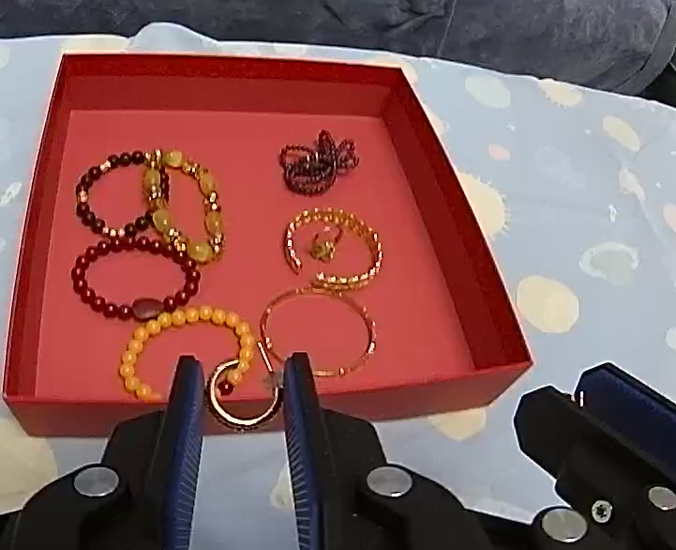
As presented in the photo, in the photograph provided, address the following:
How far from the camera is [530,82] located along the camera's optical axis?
0.531 metres

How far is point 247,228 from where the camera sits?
0.339 meters

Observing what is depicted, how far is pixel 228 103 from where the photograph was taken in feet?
1.274

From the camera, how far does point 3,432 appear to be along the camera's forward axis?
0.756 ft

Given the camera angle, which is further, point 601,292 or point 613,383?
point 601,292

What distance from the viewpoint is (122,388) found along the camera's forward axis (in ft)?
0.856

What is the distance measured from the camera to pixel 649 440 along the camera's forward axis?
0.126 m

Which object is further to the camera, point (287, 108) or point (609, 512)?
point (287, 108)

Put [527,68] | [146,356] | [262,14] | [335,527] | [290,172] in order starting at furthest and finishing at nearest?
[527,68] → [262,14] → [290,172] → [146,356] → [335,527]

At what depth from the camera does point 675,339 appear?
37.6cm

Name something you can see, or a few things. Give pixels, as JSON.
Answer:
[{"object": "dark chain", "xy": [318, 161]}, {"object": "gold hoop earring", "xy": [238, 405]}]

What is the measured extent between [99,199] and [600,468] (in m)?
0.303

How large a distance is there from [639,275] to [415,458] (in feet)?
0.808

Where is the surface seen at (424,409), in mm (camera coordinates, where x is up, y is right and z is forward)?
(-68, 45, 285)

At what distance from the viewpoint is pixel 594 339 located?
355 mm

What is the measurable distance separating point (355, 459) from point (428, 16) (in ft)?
3.027

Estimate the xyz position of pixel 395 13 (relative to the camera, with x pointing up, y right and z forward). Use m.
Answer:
(0.420, 0.105, 0.873)

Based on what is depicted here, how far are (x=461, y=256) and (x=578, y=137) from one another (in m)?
0.249
